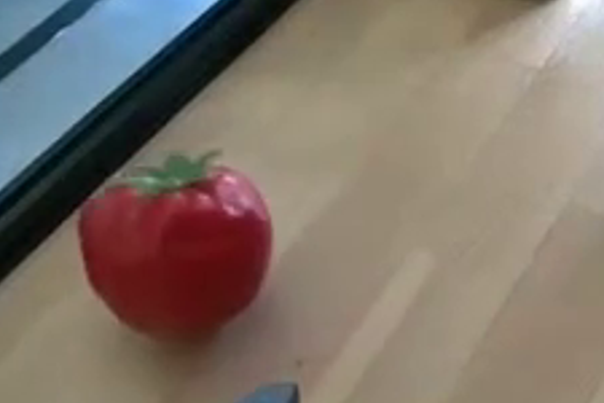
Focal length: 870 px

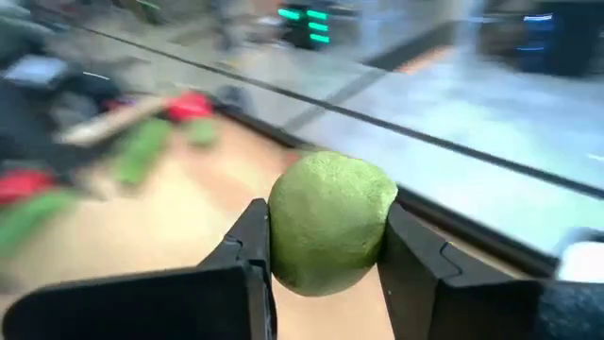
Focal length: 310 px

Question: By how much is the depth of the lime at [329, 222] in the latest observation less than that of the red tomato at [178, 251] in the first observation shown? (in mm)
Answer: 205

